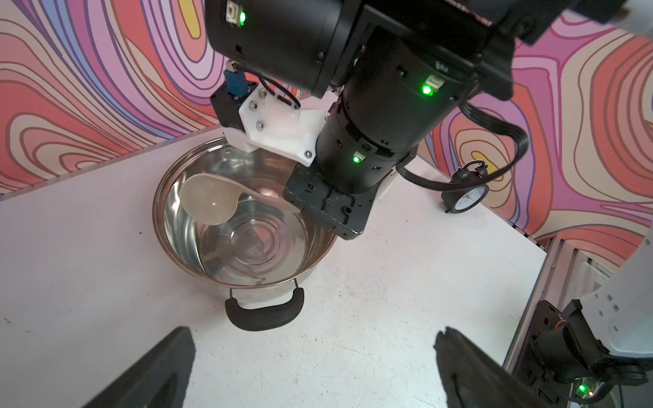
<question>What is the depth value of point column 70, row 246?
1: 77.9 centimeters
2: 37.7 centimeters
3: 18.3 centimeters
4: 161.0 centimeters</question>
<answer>2</answer>
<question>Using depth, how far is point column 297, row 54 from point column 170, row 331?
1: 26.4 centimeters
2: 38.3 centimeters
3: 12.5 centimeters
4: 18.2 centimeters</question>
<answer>2</answer>
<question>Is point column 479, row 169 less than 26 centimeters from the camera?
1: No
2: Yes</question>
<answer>1</answer>
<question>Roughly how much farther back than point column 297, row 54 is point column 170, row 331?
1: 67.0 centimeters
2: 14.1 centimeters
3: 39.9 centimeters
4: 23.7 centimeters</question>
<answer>4</answer>
